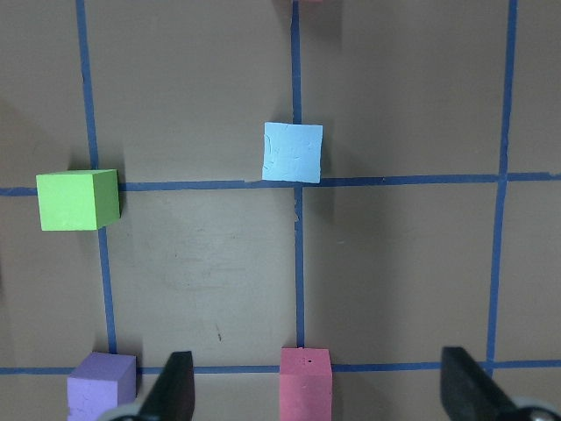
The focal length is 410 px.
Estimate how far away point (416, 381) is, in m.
0.524
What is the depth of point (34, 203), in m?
0.493
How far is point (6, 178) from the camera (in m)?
0.488
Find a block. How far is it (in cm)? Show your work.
Pixel: (79, 201)
Edges: (76, 170), (80, 229)
Span in the image = √((80 − 76)² + (229 − 170)²) = 59 px
Real span ≈ 6.3 cm
Distance from the camera = focal length × real span / span in the image = 410 × 6.3 / 59 = 43.8 cm
